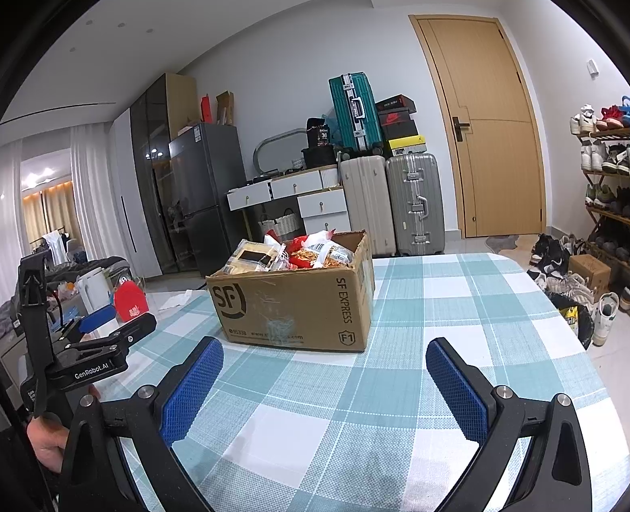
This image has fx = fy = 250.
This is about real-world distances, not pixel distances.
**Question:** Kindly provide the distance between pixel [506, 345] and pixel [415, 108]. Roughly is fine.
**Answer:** 2284 mm

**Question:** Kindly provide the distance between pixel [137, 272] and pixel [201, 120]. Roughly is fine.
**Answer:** 2489 mm

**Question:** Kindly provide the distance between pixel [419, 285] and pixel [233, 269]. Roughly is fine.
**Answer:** 330 mm

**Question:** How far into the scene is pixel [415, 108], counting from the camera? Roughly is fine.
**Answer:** 1849 mm

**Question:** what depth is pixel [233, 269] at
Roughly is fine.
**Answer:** 339 mm

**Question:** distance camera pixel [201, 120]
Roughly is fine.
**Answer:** 2435 mm

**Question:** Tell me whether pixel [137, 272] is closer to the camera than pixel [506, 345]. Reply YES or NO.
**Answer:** NO

